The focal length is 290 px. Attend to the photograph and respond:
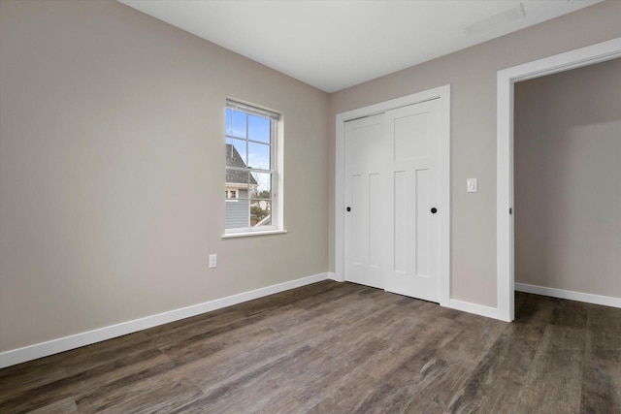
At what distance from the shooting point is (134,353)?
6.48 feet

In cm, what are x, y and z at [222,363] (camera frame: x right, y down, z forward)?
(-56, 99, 186)

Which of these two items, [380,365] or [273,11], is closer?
[380,365]

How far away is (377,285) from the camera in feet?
11.7

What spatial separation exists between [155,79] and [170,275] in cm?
165

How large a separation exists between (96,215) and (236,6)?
188cm

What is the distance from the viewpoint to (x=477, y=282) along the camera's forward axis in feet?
8.91

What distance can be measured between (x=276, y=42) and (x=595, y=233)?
3.77m

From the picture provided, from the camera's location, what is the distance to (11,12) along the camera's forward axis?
1.80 meters

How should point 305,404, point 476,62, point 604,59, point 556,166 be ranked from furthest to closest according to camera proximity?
point 556,166 > point 476,62 > point 604,59 > point 305,404

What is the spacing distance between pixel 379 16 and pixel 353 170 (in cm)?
179

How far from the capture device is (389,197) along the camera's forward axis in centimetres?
340

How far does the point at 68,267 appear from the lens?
78.9 inches

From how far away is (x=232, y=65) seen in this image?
292cm

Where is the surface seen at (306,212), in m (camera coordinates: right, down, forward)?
(-0.06, 0.07, 3.71)

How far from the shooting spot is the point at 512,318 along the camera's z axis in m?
2.54

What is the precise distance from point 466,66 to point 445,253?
1818 mm

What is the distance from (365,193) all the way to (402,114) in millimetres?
1008

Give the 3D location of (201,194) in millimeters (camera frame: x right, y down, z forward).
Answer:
(-1006, -116, 2689)

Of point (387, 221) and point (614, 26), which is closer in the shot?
point (614, 26)

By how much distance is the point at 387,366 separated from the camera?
182cm

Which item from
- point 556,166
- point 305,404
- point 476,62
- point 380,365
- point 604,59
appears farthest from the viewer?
point 556,166

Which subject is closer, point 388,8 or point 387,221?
point 388,8
